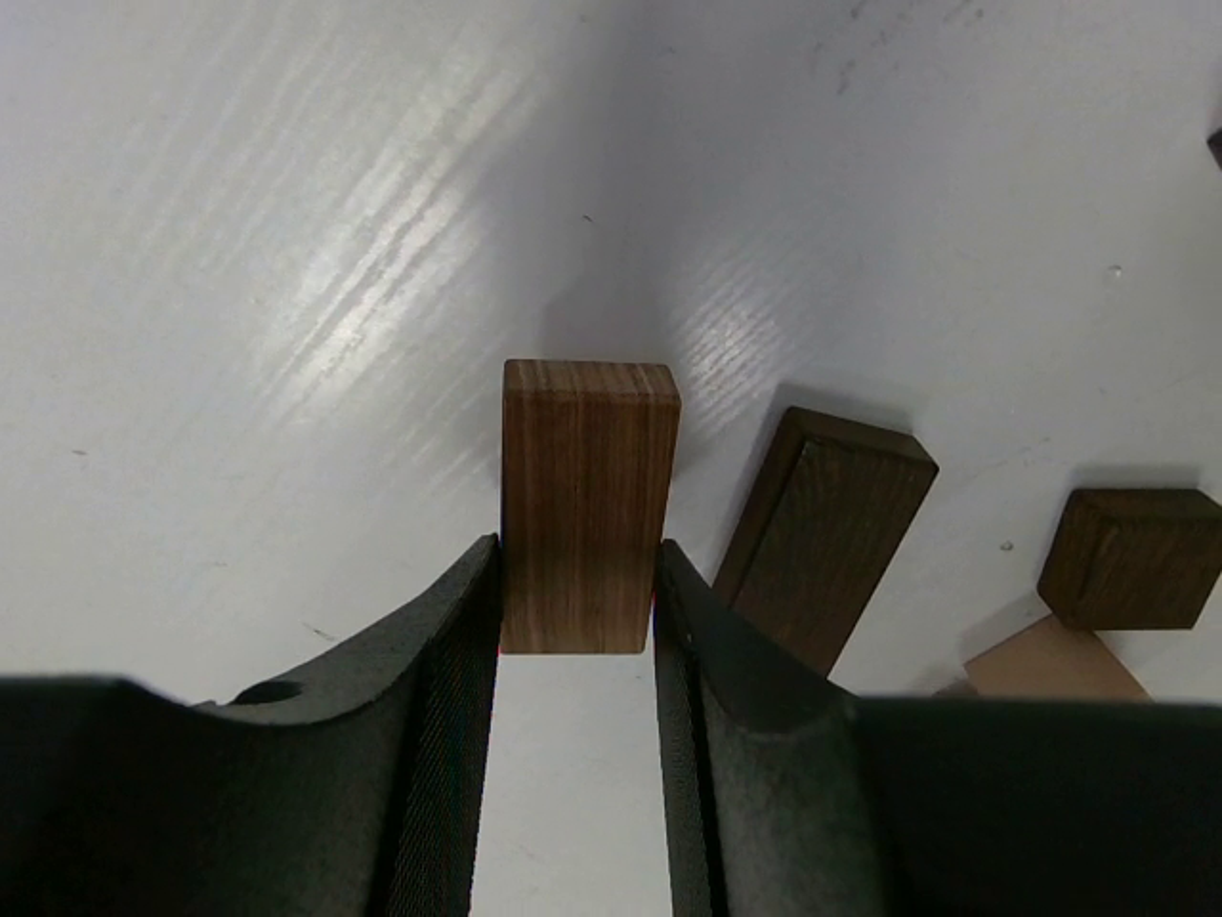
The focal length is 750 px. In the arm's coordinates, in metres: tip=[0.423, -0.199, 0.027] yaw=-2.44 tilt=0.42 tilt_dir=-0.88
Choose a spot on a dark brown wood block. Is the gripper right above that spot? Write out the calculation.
Dark brown wood block: at (592, 428)
Going straight down, the gripper lands at: (578, 552)
Offset right in the image ~ 0.003 m
Offset up in the image ~ 0.029 m
Image right, in the arm's axes = (cos(yaw), sin(yaw)) = (cos(-2.44), sin(-2.44)) = (-0.764, -0.645)
Image up, in the arm's axes = (-sin(yaw), cos(yaw)) = (0.645, -0.764)
Move = offset right * image right + offset up * image up = 0.003 * (-0.764, -0.645) + 0.029 * (0.645, -0.764) = (0.016, -0.024) m
New position = tip + move = (0.423, -0.199) + (0.016, -0.024) = (0.439, -0.223) m
Length of the move = sqrt(0.016**2 + (-0.024)**2) = 0.029 m
Lined up (within 0.02 m)? 0.029 >= 0.02, so no
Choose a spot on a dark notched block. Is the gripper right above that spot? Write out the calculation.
Dark notched block: at (1135, 558)
Going straight down, the gripper lands at: (578, 552)
Offset right in the image ~ 0.117 m
Offset up in the image ~ -0.004 m
Image right, in the arm's axes = (cos(yaw), sin(yaw)) = (cos(-2.44), sin(-2.44)) = (-0.764, -0.645)
Image up, in the arm's axes = (-sin(yaw), cos(yaw)) = (0.645, -0.764)
Move = offset right * image right + offset up * image up = 0.117 * (-0.764, -0.645) + (-0.004) * (0.645, -0.764) = (-0.092, -0.072) m
New position = tip + move = (0.423, -0.199) + (-0.092, -0.072) = (0.331, -0.271) m
Length of the move = sqrt((-0.092)**2 + (-0.072)**2) = 0.117 m
Lined up (within 0.02 m)? 0.117 >= 0.02, so no
